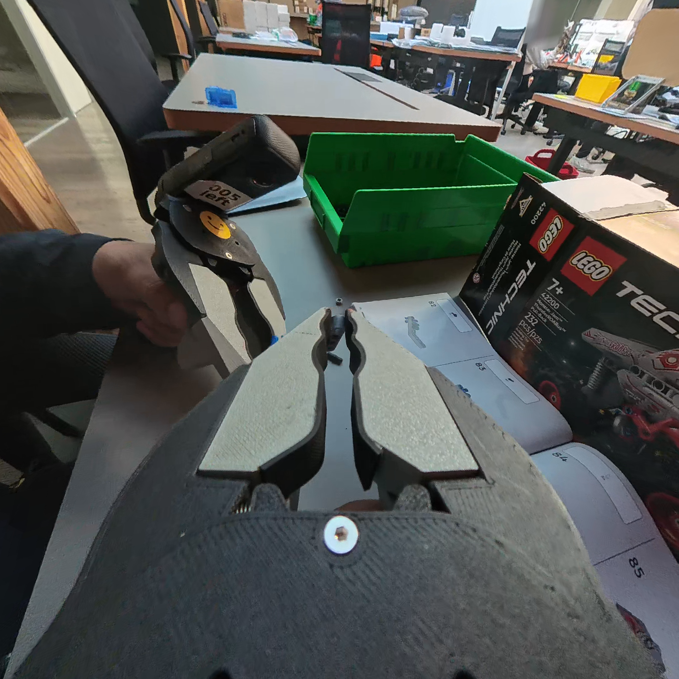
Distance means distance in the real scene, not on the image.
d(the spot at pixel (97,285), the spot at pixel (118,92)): 105.7 centimetres
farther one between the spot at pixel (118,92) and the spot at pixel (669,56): The spot at pixel (669,56)
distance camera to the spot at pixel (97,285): 21.8 centimetres
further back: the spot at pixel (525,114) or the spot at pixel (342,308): The spot at pixel (525,114)
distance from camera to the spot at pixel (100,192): 204.7 centimetres
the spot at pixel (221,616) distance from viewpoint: 4.1 centimetres
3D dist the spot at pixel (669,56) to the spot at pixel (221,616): 229.0 centimetres
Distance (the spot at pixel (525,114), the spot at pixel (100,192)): 548.1 centimetres
